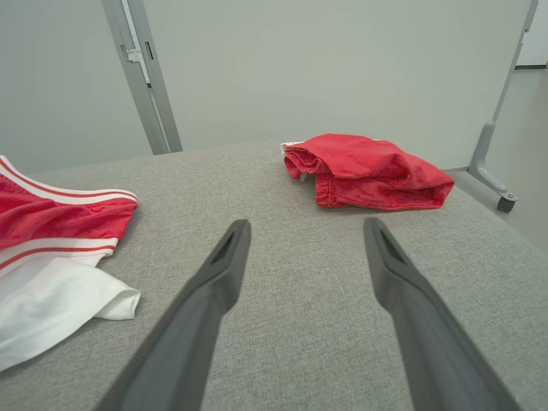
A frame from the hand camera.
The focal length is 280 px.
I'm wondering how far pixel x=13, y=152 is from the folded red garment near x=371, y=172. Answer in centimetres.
83.5
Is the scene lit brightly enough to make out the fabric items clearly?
Yes, the scene is evenly lit and the fabric items are clearly visible.
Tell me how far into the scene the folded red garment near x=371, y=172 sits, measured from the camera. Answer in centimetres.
26.4
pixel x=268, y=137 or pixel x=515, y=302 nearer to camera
pixel x=515, y=302
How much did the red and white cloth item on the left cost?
Can't tell from the photo
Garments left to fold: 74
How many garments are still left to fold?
There are 74 garments left to fold.
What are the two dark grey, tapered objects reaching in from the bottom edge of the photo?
Gripper fingers
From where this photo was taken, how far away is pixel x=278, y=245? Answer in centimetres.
25.7
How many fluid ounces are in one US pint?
16 fluid ounces
